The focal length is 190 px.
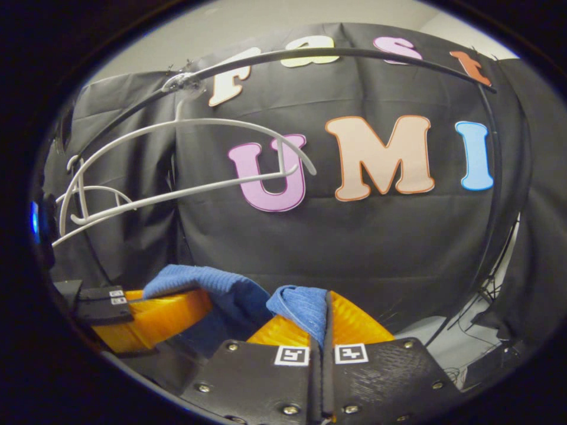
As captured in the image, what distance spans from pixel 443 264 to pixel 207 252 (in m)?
1.067

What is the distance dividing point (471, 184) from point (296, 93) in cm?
72.7

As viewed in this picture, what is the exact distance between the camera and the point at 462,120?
0.349m

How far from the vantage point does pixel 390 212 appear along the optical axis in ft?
1.839

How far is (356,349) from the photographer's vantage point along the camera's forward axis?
2.21 inches

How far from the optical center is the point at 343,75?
0.465 m

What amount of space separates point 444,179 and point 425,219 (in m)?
0.179

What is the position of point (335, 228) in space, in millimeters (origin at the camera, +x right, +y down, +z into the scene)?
(179, 65, 640)

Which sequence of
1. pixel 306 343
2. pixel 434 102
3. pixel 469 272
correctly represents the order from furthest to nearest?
pixel 469 272 > pixel 434 102 > pixel 306 343

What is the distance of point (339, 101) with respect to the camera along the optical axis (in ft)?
1.631

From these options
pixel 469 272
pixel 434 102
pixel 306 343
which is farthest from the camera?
pixel 469 272

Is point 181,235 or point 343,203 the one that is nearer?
point 343,203

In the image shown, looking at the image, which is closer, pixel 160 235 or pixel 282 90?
pixel 282 90

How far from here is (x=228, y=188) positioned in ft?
2.393

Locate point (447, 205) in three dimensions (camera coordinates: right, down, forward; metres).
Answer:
(0.568, -0.035, 0.475)

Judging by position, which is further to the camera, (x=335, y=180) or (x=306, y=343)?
(x=335, y=180)

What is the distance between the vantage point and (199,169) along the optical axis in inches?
29.53

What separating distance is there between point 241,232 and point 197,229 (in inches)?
9.90

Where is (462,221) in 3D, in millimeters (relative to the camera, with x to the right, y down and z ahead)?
(657, 34, 464)

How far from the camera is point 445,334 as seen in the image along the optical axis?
66.8 cm

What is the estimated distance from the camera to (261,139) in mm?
622

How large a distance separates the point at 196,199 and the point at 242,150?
328 mm

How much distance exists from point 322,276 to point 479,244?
716 mm
